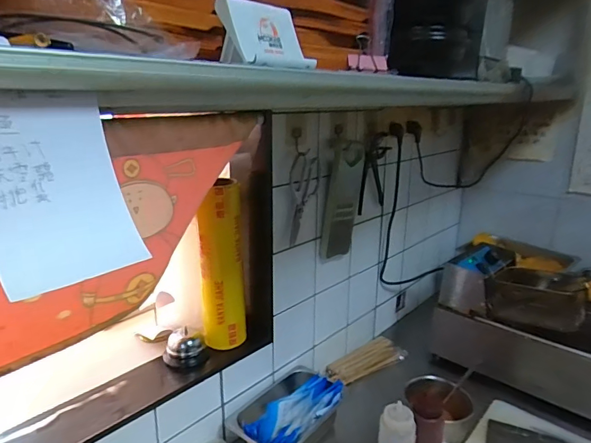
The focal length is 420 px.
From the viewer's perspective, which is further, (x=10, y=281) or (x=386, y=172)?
(x=386, y=172)

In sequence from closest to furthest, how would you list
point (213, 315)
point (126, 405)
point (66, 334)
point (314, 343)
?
point (66, 334) → point (126, 405) → point (213, 315) → point (314, 343)

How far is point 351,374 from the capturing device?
3.716ft

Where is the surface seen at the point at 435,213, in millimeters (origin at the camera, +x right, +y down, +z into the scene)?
(478, -26, 1449)

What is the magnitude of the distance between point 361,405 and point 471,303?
1.300 ft

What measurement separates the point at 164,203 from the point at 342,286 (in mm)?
593

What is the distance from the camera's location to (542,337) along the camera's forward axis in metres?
1.06

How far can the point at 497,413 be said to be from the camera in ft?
3.27

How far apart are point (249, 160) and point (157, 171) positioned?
0.36m

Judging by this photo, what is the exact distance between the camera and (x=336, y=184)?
1010mm

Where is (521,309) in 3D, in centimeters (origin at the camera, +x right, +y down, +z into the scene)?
(59.2, 23.1, 111.4)

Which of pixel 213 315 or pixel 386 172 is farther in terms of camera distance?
pixel 386 172

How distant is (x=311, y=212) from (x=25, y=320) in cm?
58.5

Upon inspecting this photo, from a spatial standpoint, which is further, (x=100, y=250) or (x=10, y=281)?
(x=100, y=250)

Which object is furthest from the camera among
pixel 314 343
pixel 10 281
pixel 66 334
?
pixel 314 343

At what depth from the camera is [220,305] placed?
34.93 inches

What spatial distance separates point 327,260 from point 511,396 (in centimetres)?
57.7

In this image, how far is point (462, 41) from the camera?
667mm

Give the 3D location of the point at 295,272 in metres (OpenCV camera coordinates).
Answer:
(-0.001, 0.122, 1.029)

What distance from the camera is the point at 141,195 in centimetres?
68.3

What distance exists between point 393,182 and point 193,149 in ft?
2.08

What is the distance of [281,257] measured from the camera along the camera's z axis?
1012 mm

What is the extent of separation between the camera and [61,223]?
250 mm
